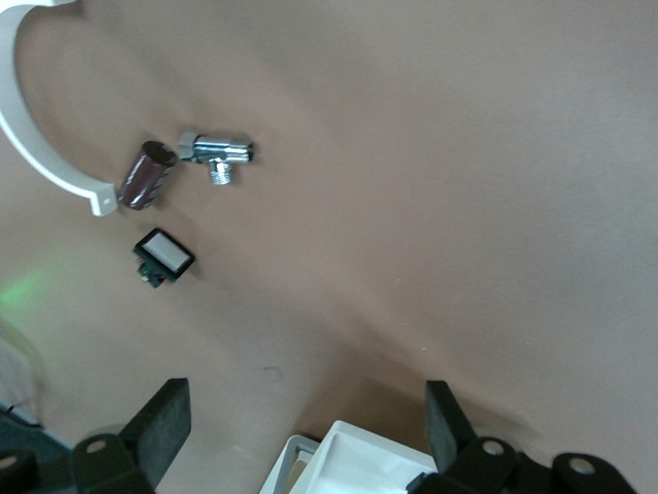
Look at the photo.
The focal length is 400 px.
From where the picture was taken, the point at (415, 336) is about 15.5 inches away.
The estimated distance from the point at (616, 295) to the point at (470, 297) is 4.5 inches.
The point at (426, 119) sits 11.3 inches from the camera.
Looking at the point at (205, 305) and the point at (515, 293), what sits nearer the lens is the point at (515, 293).
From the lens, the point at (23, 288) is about 19.7 inches away.
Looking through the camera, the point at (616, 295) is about 12.8 inches away.
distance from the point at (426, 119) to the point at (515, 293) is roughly 6.7 inches
